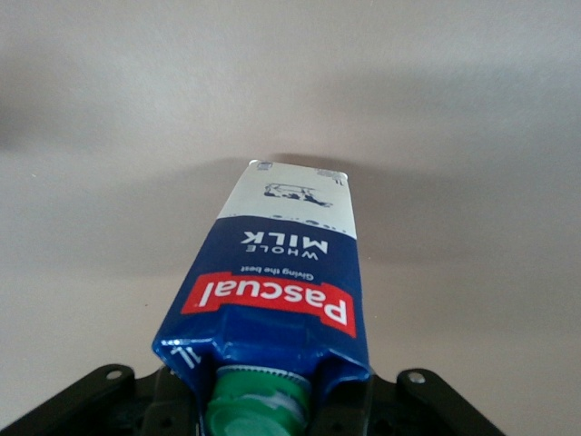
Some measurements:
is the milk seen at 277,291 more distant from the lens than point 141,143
No.
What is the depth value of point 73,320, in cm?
Approx. 37.3 centimeters.
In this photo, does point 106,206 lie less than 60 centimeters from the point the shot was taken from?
Yes.
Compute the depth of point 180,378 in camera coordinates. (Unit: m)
Approx. 0.107 meters.
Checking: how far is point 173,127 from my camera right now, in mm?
Approx. 301 millimeters.
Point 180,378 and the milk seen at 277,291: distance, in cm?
Approx. 4.1 centimeters.
